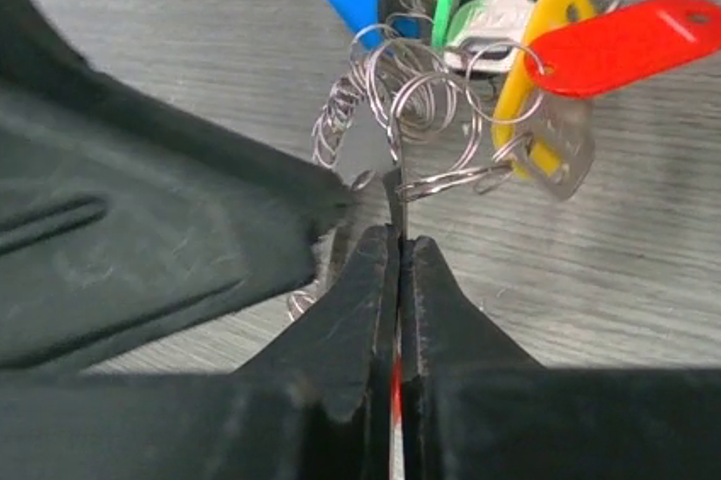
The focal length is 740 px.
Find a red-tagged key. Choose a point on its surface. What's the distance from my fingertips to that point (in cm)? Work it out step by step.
Where the fingertips would meet: at (401, 253), depth ≈ 14.9 cm
Red-tagged key: at (607, 51), depth ≈ 15.9 cm
Forward = object depth - fingertip depth = 15.9 - 14.9 = 1.0 cm
Right of the fingertips ≈ 4.4 cm
Down from the fingertips ≈ -4.2 cm
Total distance = sqrt(forward^2 + right^2 + down^2) = sqrt(1.0^2 + 4.4^2 + (-4.2)^2) = 6.2 cm
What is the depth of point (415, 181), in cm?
18.3
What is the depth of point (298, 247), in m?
0.123
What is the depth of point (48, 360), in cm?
12.0
